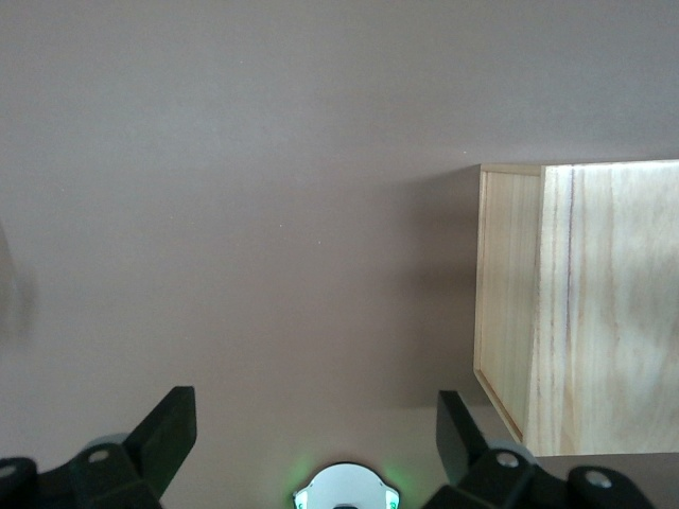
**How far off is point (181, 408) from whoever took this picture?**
~13.7cm

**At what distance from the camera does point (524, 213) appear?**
~47.2cm

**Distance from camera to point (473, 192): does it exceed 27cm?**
Yes

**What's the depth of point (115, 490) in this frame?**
~9.0cm

